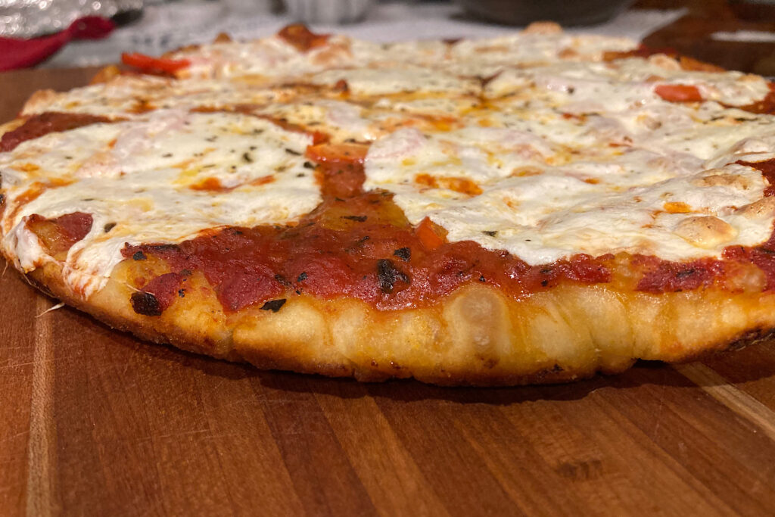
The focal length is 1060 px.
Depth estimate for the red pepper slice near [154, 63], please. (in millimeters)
Approximately 542 millimetres.
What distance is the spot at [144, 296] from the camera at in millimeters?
Approximately 366 millimetres.
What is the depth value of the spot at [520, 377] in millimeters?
Approximately 359 millimetres.
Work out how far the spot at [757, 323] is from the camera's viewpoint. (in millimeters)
It's 357 millimetres away.
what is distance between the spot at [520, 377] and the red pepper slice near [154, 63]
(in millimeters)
About 283 millimetres apart.
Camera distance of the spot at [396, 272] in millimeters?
Estimated at 364 millimetres.
